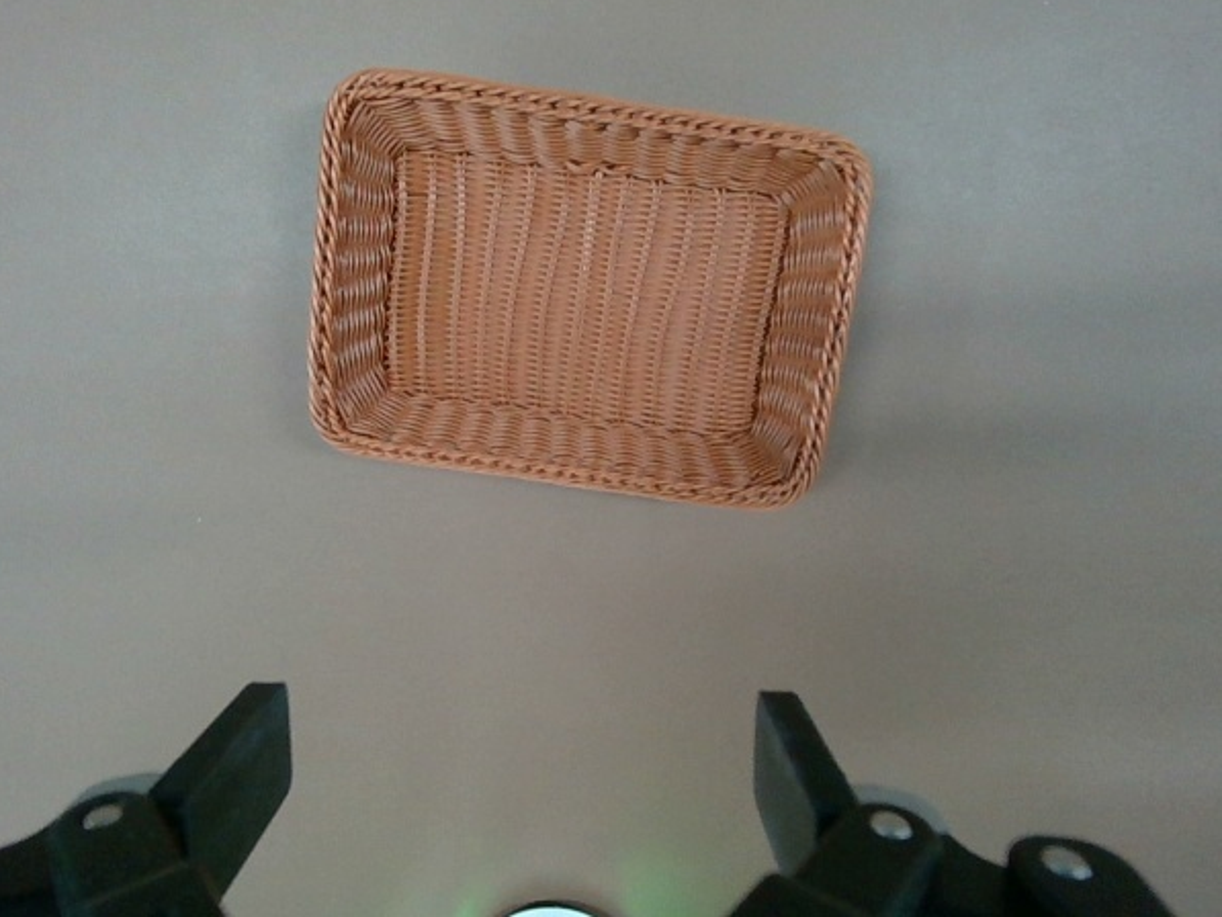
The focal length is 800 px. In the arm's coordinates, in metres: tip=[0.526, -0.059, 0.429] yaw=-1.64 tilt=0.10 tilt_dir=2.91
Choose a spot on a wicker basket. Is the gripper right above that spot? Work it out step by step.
Wicker basket: pixel (582, 291)
Going straight down, the gripper lands at: (569, 409)
Error right in the image ≈ 0.011 m
Error up in the image ≈ 0.086 m
Image right, in the arm's axes = (cos(yaw), sin(yaw)) = (cos(-1.64), sin(-1.64)) = (-0.069, -0.998)
Image up, in the arm's axes = (-sin(yaw), cos(yaw)) = (0.998, -0.069)
Move = error right × image right + error up × image up = 0.011 × (-0.069, -0.998) + 0.086 × (0.998, -0.069) = (0.085, -0.017) m
New position = tip + move = (0.526, -0.059) + (0.085, -0.017) = (0.611, -0.076) m
Length of the move = √(0.085² + (-0.017)²) = 0.087 m
Lined up (within 0.02 m)? 0.087 ≥ 0.02, so no
